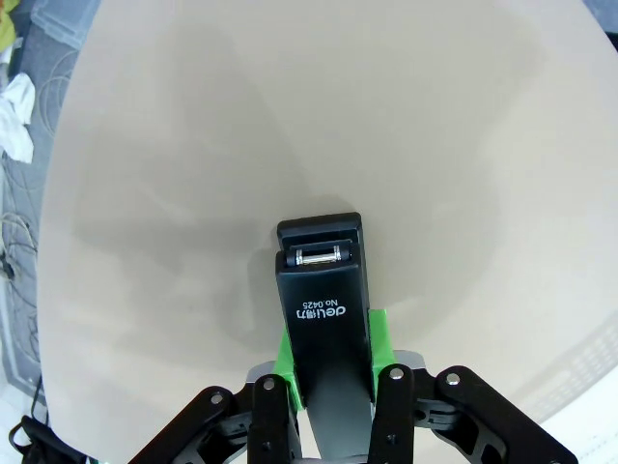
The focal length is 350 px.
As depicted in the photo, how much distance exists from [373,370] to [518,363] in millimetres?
147

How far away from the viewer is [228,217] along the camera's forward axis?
5.36 inches

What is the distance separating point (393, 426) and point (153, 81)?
0.13 metres

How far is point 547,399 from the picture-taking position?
22.9 cm

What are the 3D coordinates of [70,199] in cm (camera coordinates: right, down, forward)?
(-10.8, -1.7, 13.1)

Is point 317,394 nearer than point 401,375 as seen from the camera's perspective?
No

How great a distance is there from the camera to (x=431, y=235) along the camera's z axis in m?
0.14

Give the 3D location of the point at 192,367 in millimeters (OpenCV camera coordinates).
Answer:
(-70, 77, 191)

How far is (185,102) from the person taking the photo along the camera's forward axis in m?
0.11

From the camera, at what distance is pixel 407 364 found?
0.381 feet

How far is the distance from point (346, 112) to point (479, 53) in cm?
5.3

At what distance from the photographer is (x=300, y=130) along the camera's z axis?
0.385 feet

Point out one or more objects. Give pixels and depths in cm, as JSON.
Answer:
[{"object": "small black stapler", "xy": [323, 295], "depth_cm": 10.9}]

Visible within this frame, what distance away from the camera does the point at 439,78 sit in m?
0.11

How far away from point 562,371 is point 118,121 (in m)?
0.32

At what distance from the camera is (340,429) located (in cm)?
12.9

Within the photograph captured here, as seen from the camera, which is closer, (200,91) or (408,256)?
(200,91)

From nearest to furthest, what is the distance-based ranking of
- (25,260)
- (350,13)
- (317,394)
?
(350,13), (317,394), (25,260)
